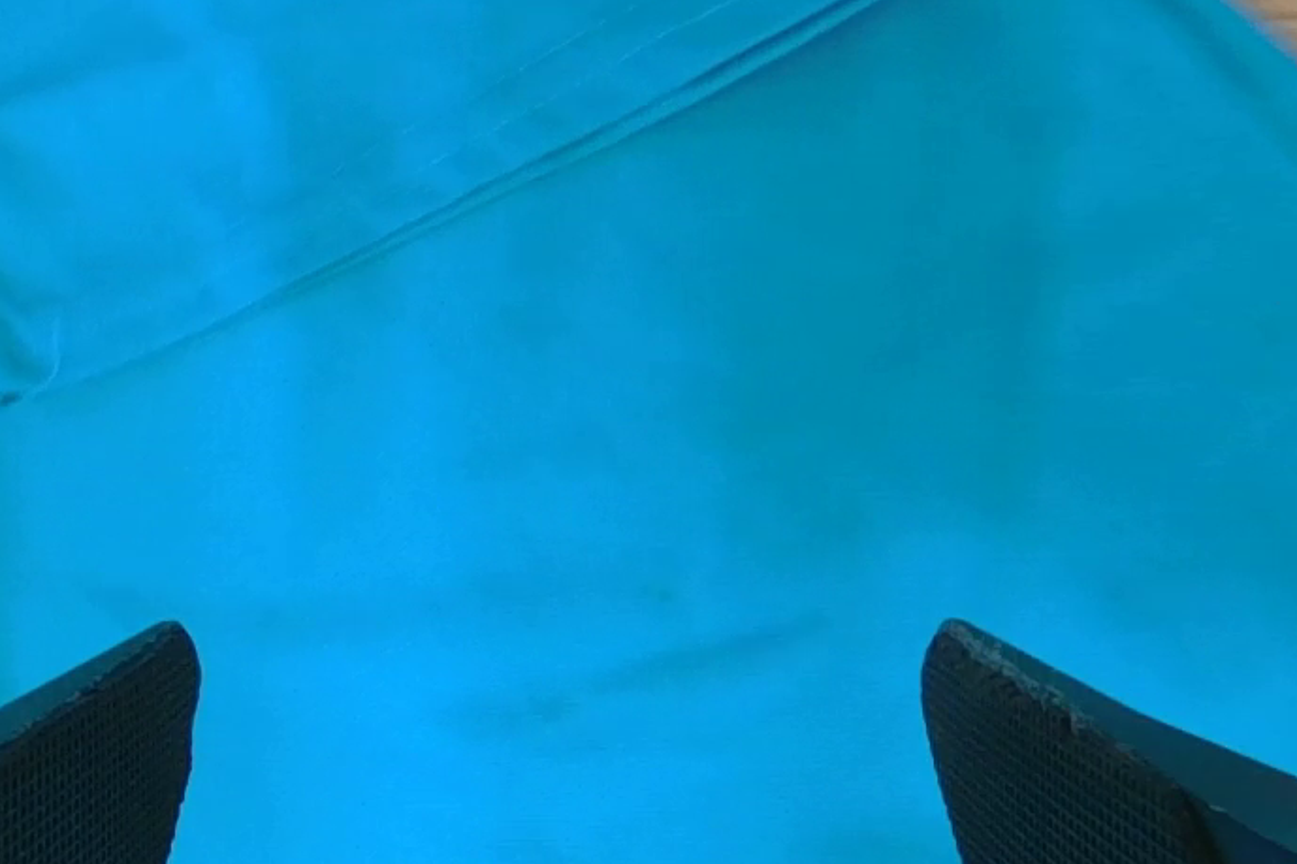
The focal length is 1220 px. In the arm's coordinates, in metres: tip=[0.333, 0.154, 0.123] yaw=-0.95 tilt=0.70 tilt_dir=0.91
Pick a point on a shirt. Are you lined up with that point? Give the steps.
Shirt: at (571, 441)
Where the gripper would land, going straight down: (700, 462)
Offset right in the picture: about -0.028 m
Offset up in the picture: about 0.004 m
Picture right, in the arm's axes = (cos(yaw), sin(yaw)) = (cos(-0.95), sin(-0.95)) = (0.582, -0.813)
Picture up, in the arm's axes = (-sin(yaw), cos(yaw)) = (0.813, 0.582)
Move = offset right * picture right + offset up * picture up = -0.028 * (0.582, -0.813) + 0.004 * (0.813, 0.582) = (-0.013, 0.025) m
Goal = tip + move = (0.333, 0.154) + (-0.013, 0.025) = (0.320, 0.179) m
Length of the move = sqrt((-0.013)^2 + 0.025^2) = 0.028 m
Lined up (within 0.02 m)? 0.028 >= 0.02, so no
